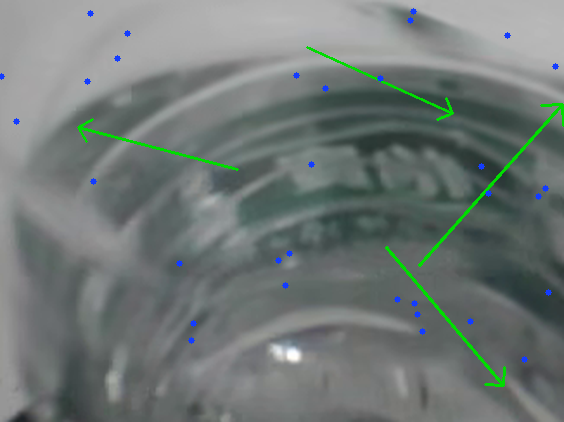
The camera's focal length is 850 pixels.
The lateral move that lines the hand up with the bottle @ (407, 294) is 0.9 cm right.
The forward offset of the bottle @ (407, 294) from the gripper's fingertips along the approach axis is 6.4 cm.
